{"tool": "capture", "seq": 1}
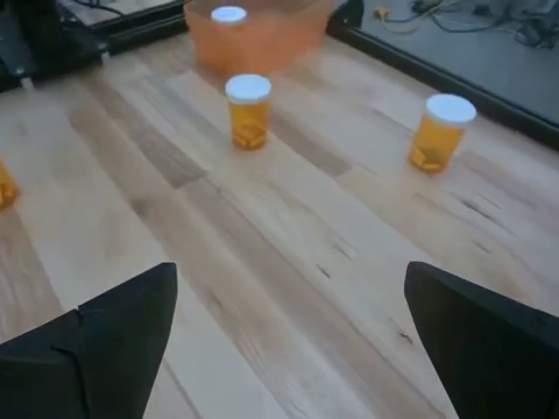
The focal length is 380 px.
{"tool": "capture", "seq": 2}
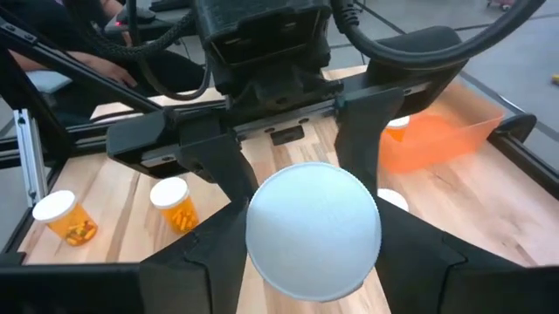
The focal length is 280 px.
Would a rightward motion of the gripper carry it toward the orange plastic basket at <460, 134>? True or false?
true
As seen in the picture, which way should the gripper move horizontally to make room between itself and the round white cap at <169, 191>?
right
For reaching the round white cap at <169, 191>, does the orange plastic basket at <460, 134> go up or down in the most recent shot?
down
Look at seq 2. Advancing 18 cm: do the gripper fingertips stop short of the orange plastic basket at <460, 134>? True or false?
true
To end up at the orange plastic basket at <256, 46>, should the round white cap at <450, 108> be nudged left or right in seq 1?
left
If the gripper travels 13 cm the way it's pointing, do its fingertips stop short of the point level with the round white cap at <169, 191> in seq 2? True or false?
true
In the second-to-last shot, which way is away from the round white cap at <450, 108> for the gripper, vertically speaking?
down
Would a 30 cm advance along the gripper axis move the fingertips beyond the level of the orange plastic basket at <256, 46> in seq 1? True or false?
false
